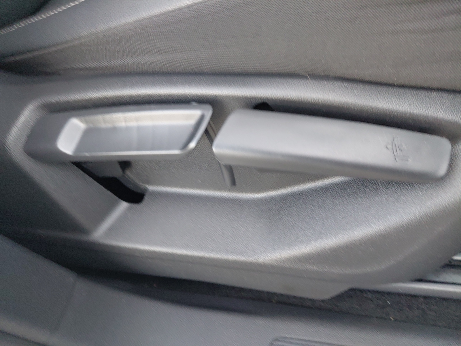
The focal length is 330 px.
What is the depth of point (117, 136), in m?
0.256
